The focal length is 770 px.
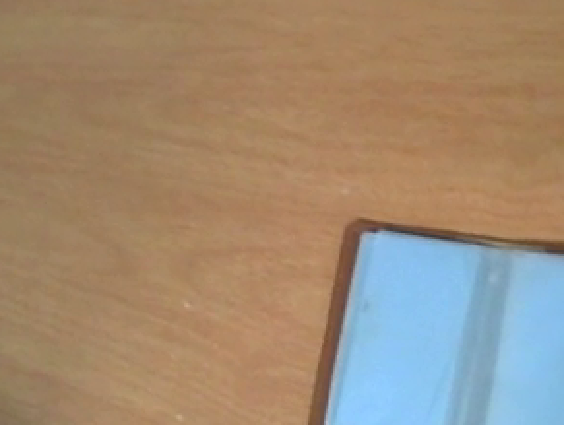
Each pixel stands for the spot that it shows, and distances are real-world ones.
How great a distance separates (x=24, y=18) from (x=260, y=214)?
0.28 meters

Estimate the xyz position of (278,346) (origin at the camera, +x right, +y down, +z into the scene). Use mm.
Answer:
(-2, 67, 381)

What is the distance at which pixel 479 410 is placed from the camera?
297 mm

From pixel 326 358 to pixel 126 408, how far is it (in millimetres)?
143

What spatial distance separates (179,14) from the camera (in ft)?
1.56

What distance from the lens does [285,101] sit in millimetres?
408

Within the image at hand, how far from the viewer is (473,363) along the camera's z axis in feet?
0.99

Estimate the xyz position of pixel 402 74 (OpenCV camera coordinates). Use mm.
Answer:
(58, -65, 367)

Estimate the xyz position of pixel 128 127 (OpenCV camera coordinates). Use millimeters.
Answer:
(-92, -51, 484)

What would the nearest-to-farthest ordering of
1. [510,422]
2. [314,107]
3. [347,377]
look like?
1. [510,422]
2. [347,377]
3. [314,107]

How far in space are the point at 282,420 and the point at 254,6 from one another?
0.739ft

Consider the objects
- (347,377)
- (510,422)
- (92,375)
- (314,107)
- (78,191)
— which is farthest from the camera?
(78,191)

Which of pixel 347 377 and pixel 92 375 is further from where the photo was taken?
pixel 92 375

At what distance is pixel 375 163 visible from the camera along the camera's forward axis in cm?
36.6

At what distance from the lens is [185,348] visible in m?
0.42

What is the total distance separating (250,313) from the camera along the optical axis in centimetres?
39.6

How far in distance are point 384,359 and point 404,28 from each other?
0.16 metres

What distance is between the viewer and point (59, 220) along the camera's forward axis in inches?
20.05

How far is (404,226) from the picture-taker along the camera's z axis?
13.73 inches

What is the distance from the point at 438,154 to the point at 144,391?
21.4 centimetres

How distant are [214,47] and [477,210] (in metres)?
0.20

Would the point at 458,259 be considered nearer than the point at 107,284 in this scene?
Yes

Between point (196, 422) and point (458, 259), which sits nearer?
point (458, 259)
